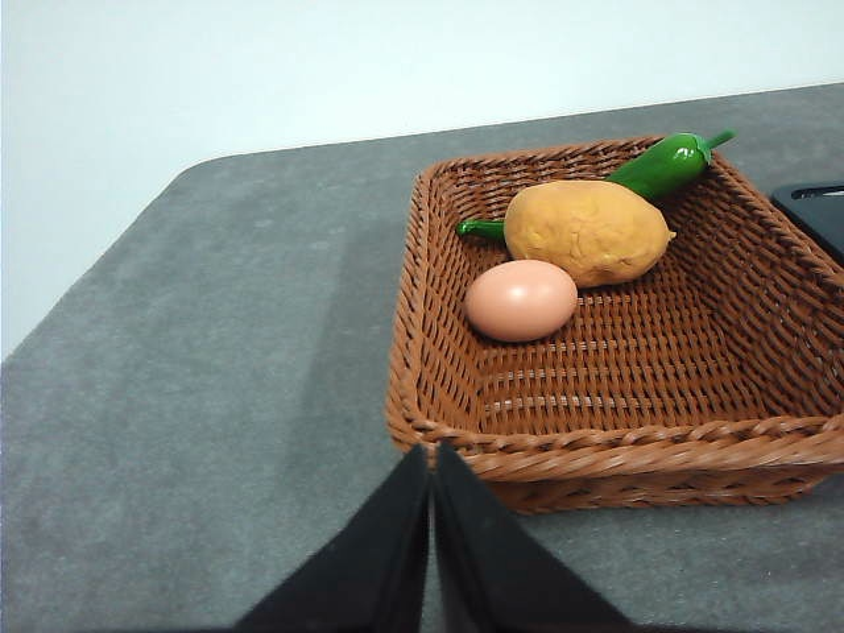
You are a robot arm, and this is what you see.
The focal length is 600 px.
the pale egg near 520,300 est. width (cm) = 6.0
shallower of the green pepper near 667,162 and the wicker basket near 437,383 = wicker basket
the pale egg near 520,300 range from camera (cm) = 30.6
